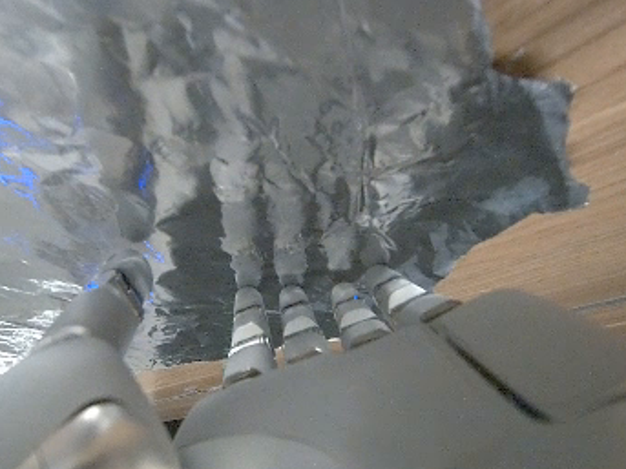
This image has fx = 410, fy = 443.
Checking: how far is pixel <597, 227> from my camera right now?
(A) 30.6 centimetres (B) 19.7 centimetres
(B) 19.7 centimetres
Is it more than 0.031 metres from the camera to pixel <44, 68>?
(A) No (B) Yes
(B) Yes
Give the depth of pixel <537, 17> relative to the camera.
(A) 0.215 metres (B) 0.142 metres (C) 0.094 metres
(C) 0.094 metres
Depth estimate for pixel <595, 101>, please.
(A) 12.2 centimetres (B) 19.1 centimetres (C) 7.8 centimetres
(A) 12.2 centimetres
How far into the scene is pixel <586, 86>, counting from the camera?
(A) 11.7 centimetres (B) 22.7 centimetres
(A) 11.7 centimetres
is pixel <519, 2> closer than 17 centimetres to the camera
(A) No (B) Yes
(B) Yes
